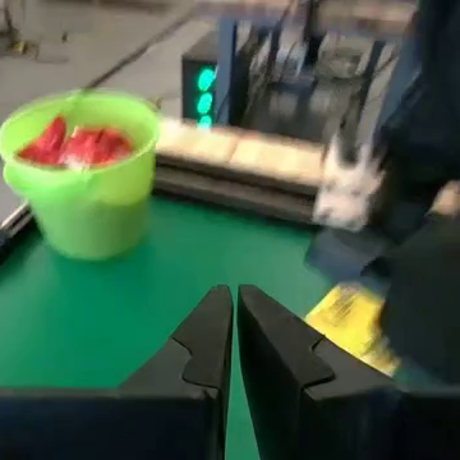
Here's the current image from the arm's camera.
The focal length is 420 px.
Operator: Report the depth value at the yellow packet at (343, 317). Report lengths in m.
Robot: 0.356 m
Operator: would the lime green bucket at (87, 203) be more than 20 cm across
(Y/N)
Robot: N
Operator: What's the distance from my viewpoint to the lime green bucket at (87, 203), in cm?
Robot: 35.2 cm
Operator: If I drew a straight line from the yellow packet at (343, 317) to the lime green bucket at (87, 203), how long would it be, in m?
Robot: 0.240 m
